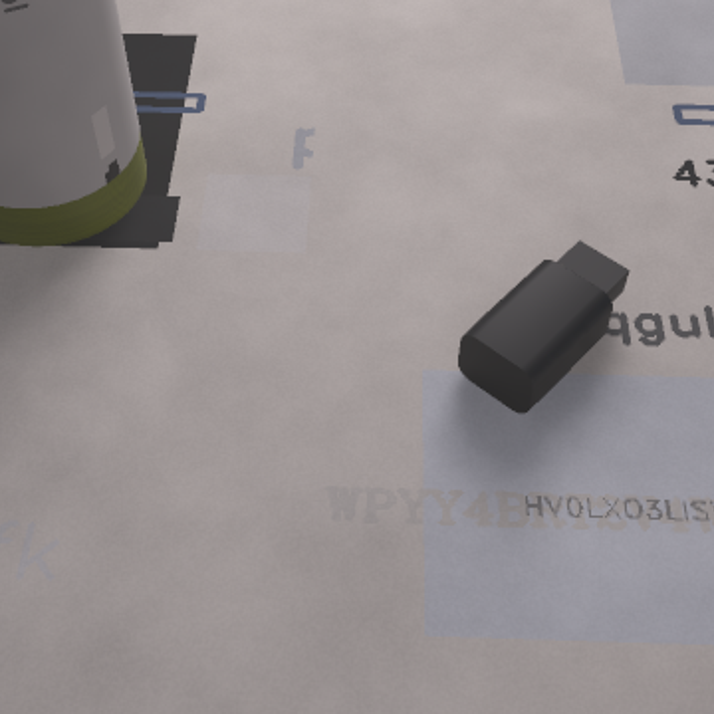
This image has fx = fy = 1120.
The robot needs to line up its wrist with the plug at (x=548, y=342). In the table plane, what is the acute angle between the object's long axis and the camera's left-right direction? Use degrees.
48°
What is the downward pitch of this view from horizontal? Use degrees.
52°
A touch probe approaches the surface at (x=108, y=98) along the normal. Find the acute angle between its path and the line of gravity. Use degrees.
90°
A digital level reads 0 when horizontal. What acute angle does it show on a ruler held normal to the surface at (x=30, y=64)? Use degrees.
0°
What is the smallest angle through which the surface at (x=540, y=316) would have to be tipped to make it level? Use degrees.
0°
